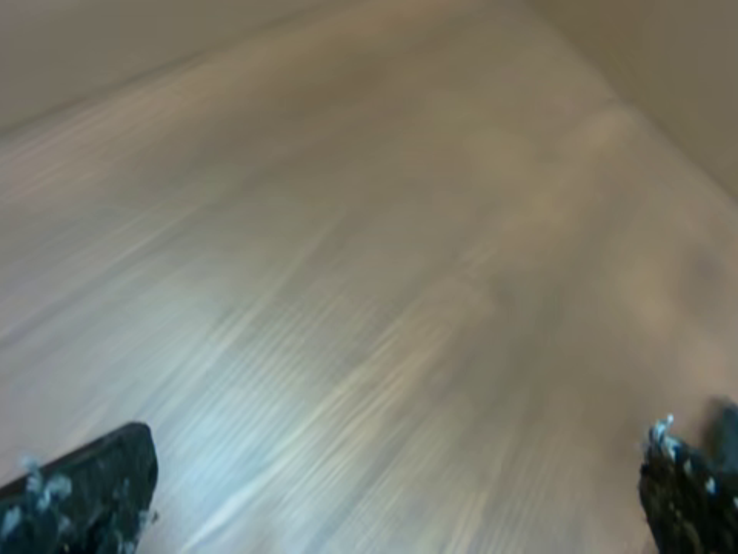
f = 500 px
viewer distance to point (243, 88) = 58.6 cm.
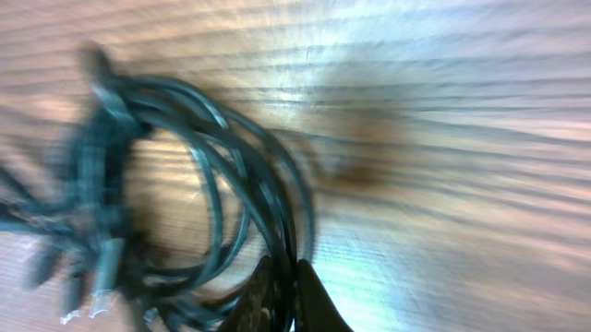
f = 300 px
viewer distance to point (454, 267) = 12.5 cm.
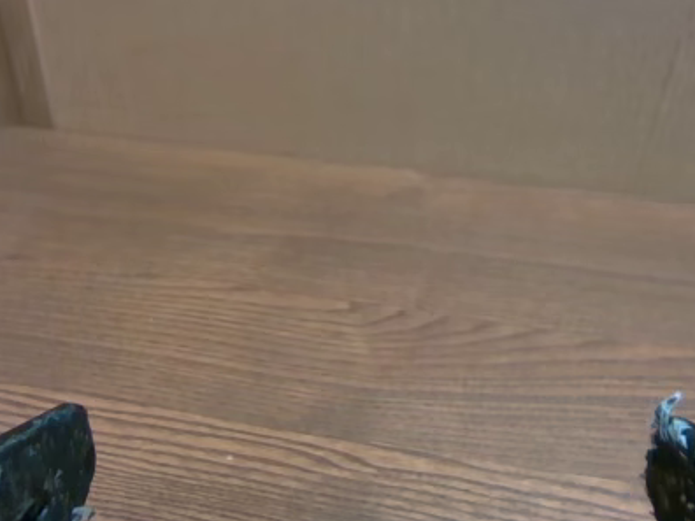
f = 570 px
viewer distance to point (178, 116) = 65.8 cm.
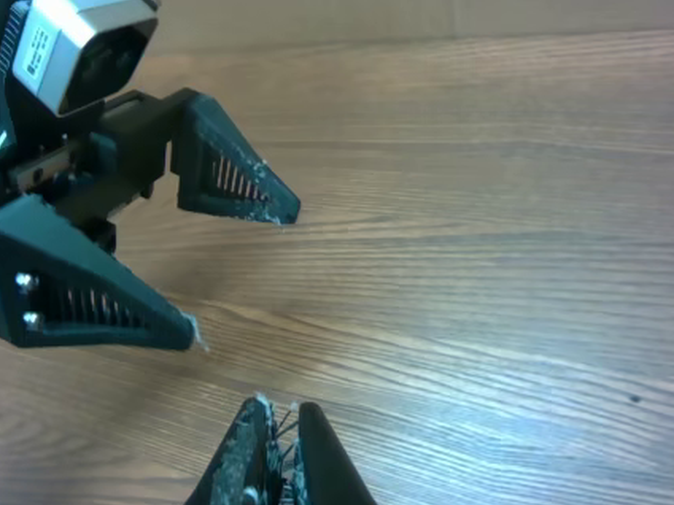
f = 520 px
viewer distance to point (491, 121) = 56.3 cm.
